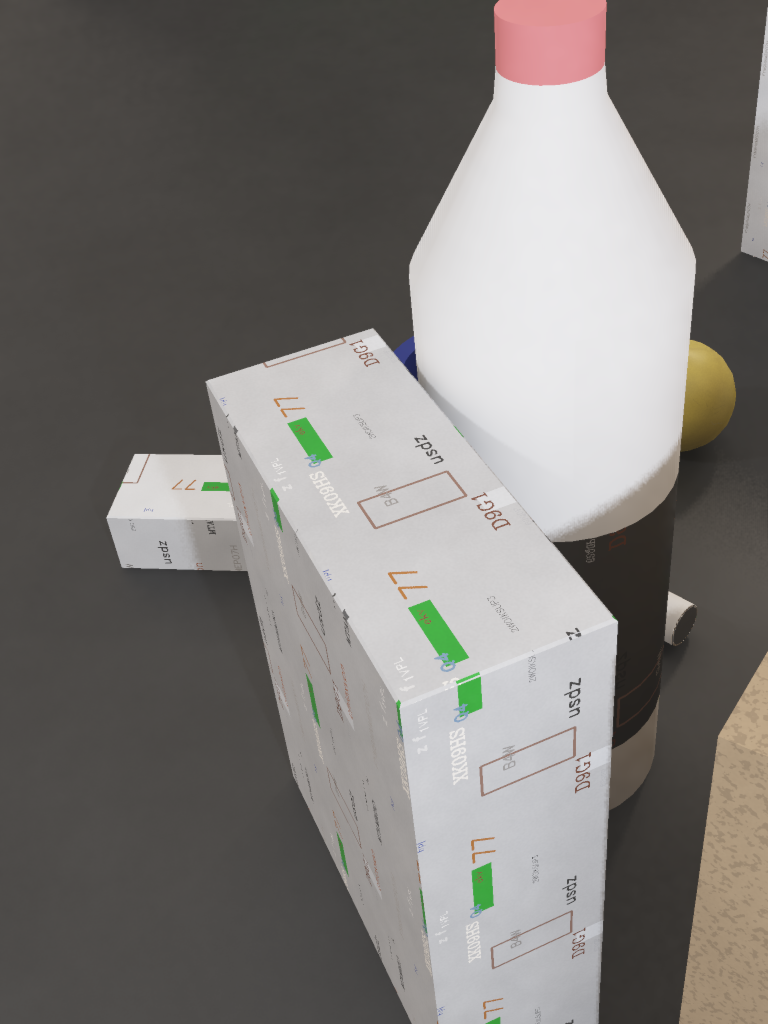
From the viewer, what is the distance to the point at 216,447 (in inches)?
28.21

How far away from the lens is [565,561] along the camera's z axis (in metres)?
0.323

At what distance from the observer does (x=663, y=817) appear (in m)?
0.505

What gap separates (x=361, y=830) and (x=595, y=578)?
0.372 feet

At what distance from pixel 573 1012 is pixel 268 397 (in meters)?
0.233

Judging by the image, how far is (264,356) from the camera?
783mm

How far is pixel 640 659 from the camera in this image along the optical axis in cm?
46.0

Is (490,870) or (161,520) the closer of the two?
(490,870)

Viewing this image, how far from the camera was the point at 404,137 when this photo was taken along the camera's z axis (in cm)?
100.3

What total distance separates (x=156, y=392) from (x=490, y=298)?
1.442 ft

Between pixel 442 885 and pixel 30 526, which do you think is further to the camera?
pixel 30 526

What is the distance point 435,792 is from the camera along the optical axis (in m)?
0.318

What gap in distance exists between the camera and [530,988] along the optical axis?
0.404m

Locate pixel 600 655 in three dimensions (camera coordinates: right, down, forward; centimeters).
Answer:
(5.4, 3.6, 31.2)

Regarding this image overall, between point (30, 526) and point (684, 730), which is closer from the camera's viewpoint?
point (684, 730)

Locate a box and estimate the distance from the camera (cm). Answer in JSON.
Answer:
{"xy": [428, 683], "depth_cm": 29.6}

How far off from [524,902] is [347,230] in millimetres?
618

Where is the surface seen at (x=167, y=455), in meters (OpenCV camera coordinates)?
(-0.113, -0.030, 0.656)
